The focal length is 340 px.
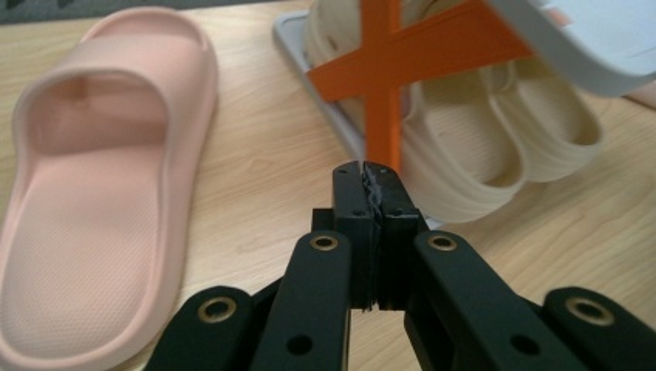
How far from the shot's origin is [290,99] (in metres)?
0.303

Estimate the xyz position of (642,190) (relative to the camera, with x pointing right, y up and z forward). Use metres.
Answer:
(0.338, -0.005, 0.358)

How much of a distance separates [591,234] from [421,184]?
0.195m

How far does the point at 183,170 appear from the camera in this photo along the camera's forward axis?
22.5 cm

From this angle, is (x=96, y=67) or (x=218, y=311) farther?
(x=96, y=67)

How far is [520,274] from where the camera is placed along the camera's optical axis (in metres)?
0.272

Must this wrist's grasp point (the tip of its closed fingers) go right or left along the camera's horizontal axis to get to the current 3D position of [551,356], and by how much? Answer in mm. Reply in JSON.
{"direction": "right", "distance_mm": 21}

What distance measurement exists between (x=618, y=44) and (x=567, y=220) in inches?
9.07

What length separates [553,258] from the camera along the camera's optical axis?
287 millimetres

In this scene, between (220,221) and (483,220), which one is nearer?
(220,221)

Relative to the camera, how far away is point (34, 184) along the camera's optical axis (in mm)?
217

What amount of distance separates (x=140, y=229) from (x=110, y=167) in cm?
5.3

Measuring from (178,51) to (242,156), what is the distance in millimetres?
85

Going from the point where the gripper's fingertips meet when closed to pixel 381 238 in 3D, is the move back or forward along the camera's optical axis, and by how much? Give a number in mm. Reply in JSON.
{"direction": "back", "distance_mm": 28}

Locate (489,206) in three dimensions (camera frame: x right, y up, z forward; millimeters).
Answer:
(114, -15, 237)

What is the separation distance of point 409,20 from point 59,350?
10.46 inches

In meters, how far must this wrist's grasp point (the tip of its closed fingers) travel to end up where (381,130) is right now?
0.136

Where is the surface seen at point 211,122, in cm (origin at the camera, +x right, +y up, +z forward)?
(-9.5, 5.1, 27.2)

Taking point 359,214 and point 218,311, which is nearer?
point 218,311

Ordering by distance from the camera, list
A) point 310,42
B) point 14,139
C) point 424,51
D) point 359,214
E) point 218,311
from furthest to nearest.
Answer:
point 310,42, point 14,139, point 424,51, point 359,214, point 218,311

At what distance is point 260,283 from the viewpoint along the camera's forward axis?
0.220 metres

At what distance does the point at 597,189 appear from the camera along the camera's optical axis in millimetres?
343

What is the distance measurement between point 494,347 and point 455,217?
21.2 cm

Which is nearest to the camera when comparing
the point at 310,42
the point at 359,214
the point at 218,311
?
the point at 218,311

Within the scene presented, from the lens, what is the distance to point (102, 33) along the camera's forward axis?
286mm

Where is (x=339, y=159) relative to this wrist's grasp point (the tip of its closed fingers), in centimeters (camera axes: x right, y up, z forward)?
(0.0, 2.4, 17.2)

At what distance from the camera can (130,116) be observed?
0.256 m
